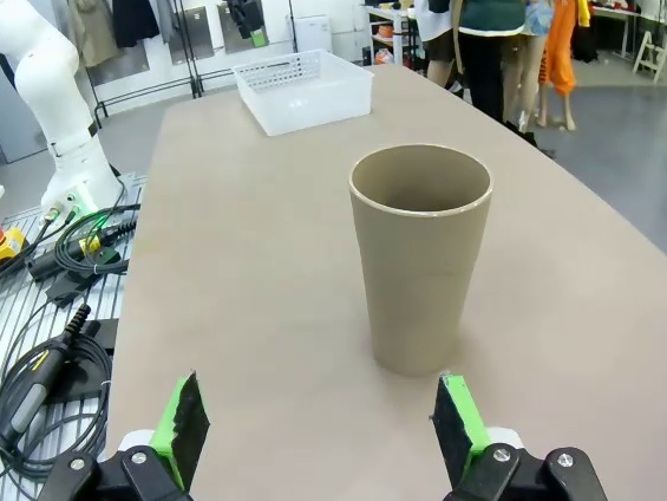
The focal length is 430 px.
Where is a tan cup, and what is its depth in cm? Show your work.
Pixel: (422, 197)
Edges: (361, 260), (475, 260)
Span in the image = 475 - 361 = 114 px
Real span ≈ 7.0 cm
Depth = focal length · real span / span in the image = 430 · 7.0 / 114 = 26.4 cm
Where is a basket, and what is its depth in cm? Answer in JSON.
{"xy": [308, 92], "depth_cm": 66.8}
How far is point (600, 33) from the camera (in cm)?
395.0
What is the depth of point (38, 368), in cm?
47.7
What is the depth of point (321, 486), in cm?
26.0
